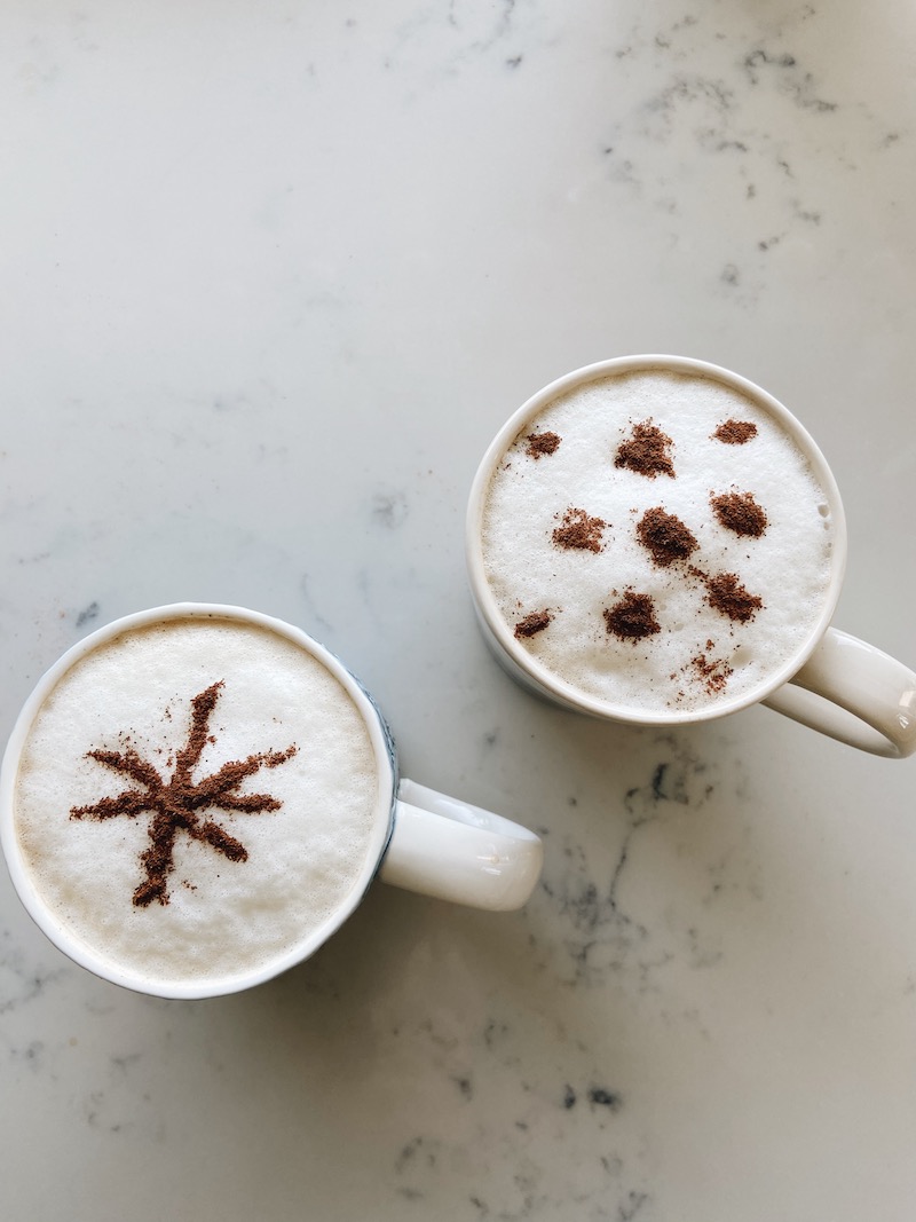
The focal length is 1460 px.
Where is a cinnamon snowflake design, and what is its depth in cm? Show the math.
Position in the image: (182, 799)
Endpoints: (133, 895), (294, 748)
Apparent size = sqrt((294 - 133)^2 + (895 - 748)^2) = 218 px
Real size: about 4.7 cm
Depth = focal length * real size / apparent size = 1460 * 4.7 / 218 = 31.5 cm
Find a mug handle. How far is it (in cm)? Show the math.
Position in the image: (459, 852)
Endpoints: (394, 827), (536, 880)
Apparent size = sqrt((536 - 394)^2 + (880 - 827)^2) = 152 px
Real size: about 3.3 cm
Depth = focal length * real size / apparent size = 1460 * 3.3 / 152 = 31.7 cm
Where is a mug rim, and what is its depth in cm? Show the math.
Position in the image: (535, 664)
Endpoints: (510, 672), (784, 408)
Apparent size = sqrt((784 - 510)^2 + (672 - 408)^2) = 380 px
Real size: about 8.6 cm
Depth = focal length * real size / apparent size = 1460 * 8.6 / 380 = 33.0 cm
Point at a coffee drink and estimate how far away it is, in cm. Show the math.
Position in the image: (197, 802)
Endpoints: (91, 952), (303, 648)
Apparent size = sqrt((303 - 91)^2 + (952 - 648)^2) = 371 px
Real size: about 8.2 cm
Depth = focal length * real size / apparent size = 1460 * 8.2 / 371 = 32.3 cm
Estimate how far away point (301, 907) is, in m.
0.322
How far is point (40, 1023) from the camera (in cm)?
38.0
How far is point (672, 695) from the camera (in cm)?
32.8
